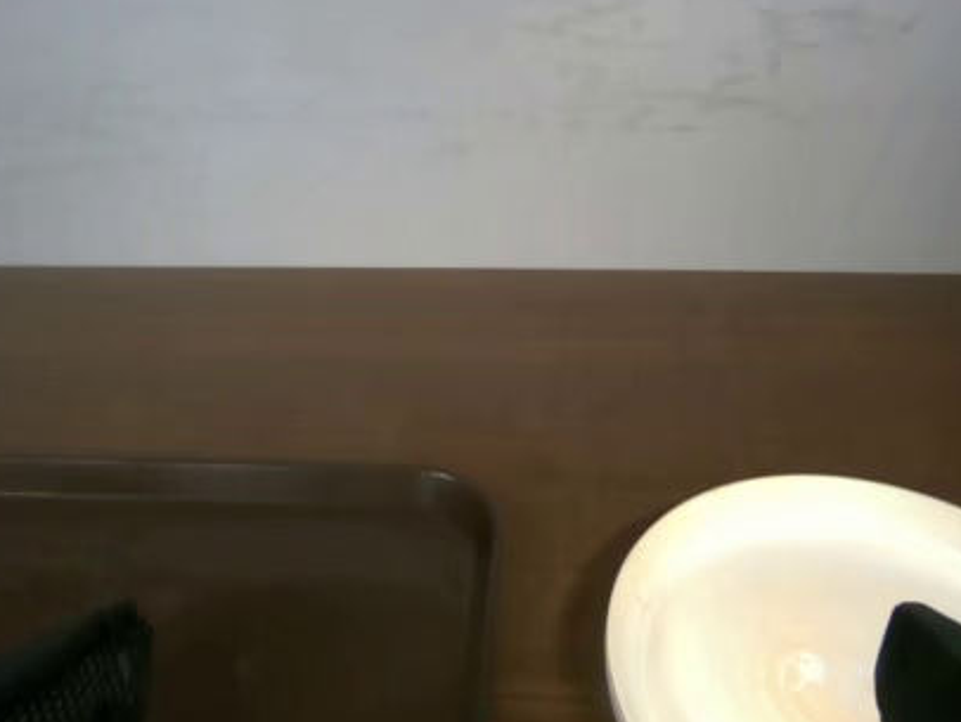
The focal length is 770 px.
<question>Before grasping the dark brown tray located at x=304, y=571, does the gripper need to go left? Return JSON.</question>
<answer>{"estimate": true}</answer>
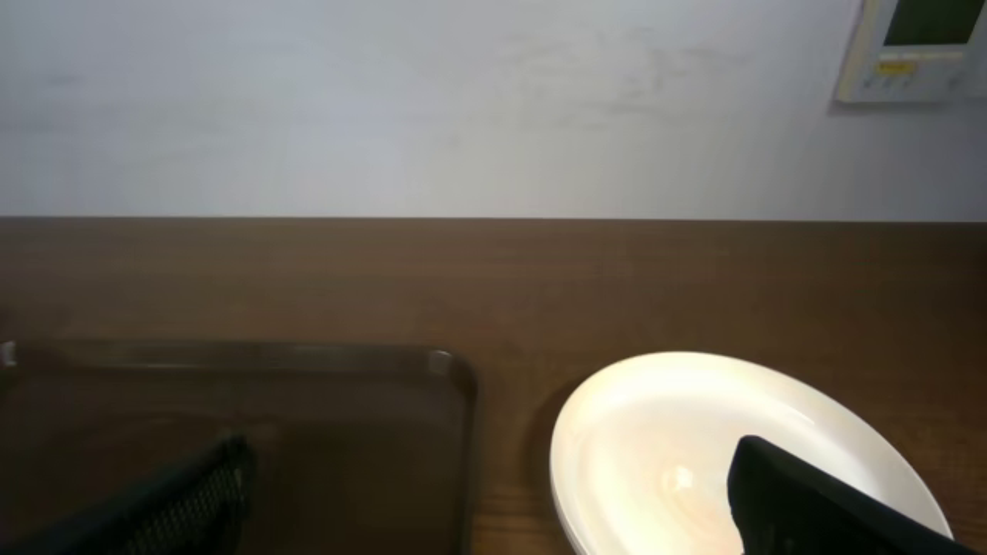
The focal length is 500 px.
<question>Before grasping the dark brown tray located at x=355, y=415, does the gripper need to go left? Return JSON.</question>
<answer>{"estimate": true}</answer>
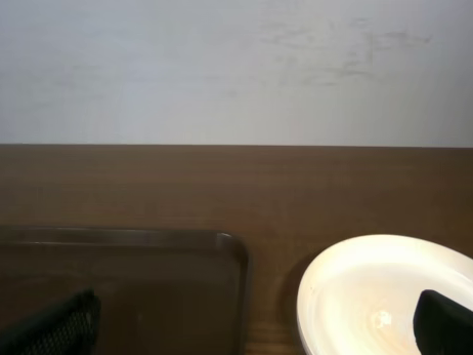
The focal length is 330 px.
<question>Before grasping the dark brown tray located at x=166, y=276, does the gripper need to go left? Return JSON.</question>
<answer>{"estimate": true}</answer>
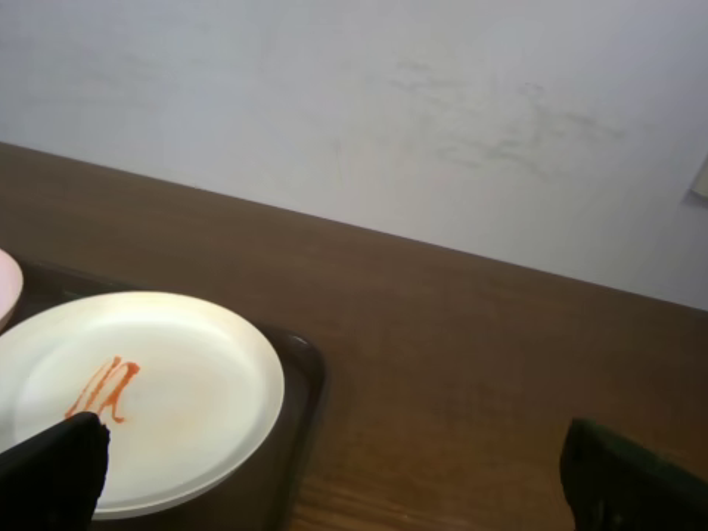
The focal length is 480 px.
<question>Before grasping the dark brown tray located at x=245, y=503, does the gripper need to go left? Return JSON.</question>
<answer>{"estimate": true}</answer>
